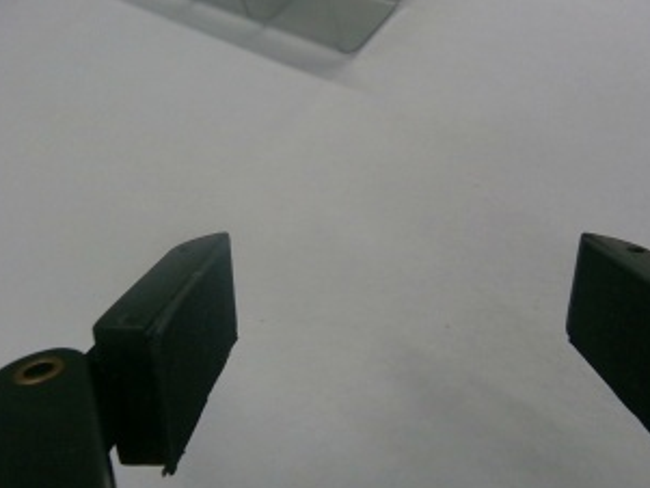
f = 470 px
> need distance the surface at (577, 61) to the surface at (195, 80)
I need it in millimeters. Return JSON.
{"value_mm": 190}
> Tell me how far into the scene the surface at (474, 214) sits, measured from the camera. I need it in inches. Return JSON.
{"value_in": 7.2}
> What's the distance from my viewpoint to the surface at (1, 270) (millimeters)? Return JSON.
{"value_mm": 216}
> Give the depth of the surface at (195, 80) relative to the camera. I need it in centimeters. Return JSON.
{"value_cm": 25.2}
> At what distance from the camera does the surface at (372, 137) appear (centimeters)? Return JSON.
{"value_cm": 21.0}
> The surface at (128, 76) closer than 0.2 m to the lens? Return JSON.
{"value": false}
